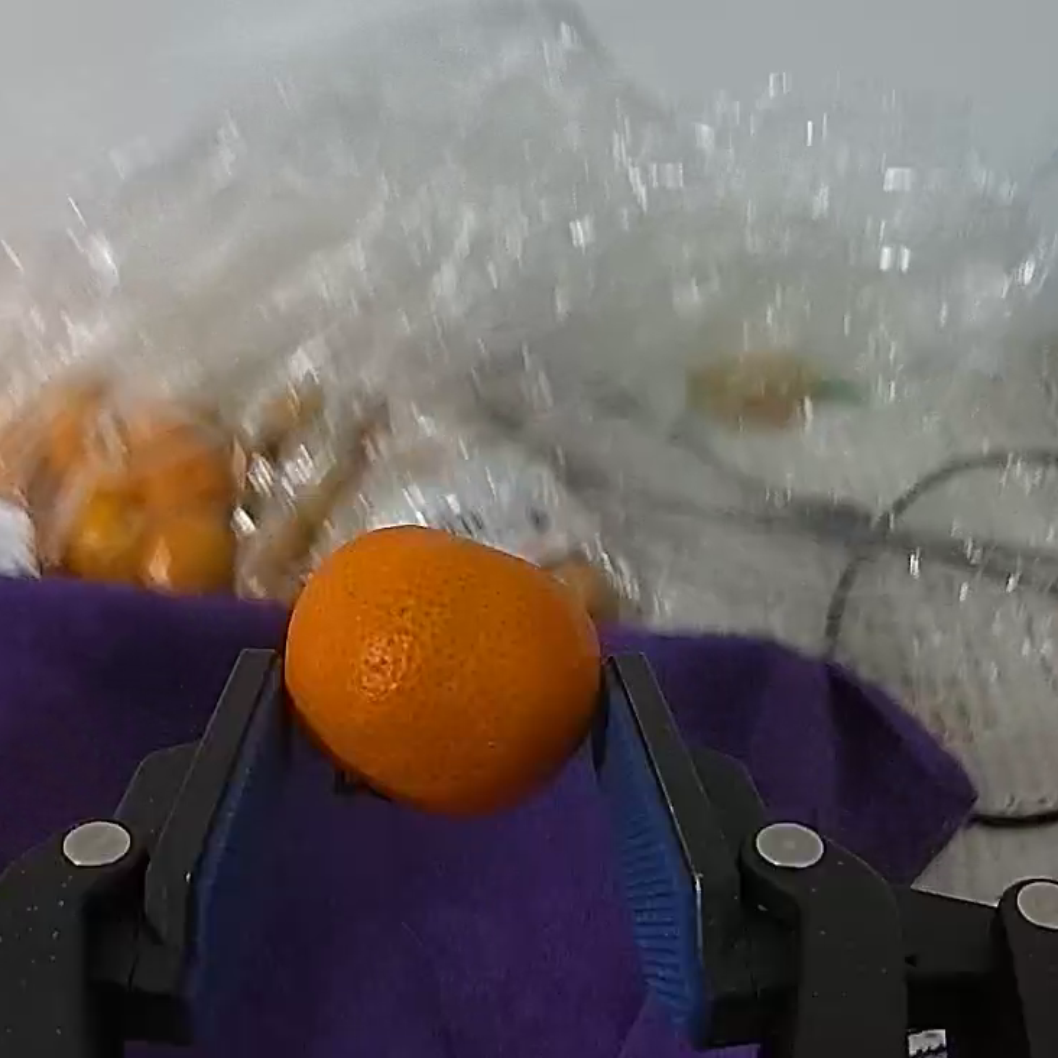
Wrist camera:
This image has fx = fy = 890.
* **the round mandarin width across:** 4.0 cm
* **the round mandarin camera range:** 10.0 cm
